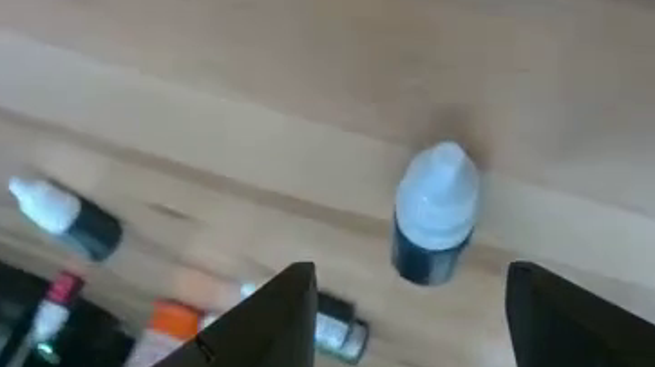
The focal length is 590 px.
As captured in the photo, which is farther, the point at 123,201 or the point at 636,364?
the point at 123,201

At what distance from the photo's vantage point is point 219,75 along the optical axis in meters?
0.132

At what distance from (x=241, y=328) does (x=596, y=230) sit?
8.9cm

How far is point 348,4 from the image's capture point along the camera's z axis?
0.099 m

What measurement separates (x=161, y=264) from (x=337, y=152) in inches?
7.73

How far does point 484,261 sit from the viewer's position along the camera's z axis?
165 mm

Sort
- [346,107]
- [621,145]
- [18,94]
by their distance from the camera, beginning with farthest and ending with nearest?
[18,94], [346,107], [621,145]

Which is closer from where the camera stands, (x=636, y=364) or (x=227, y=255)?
(x=636, y=364)

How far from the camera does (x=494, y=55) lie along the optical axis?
0.314ft

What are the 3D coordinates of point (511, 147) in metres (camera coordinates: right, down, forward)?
(0.037, -0.007, 0.115)

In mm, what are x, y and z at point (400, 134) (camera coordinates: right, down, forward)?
(16, -10, 126)

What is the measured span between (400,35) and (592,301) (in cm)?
5.3

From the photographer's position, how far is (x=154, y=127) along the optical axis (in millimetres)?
167

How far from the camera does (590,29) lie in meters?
0.084

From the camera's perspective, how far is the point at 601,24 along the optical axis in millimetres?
83

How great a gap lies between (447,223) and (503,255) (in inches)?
1.78

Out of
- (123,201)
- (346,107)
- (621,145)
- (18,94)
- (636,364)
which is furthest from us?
(123,201)

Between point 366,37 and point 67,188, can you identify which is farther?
point 67,188

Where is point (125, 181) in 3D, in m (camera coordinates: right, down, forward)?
(-0.072, -0.001, 0.216)

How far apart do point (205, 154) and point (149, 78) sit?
32 millimetres

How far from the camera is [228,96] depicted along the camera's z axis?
0.139m

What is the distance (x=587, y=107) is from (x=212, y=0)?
70mm

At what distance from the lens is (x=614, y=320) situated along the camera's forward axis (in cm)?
7.9
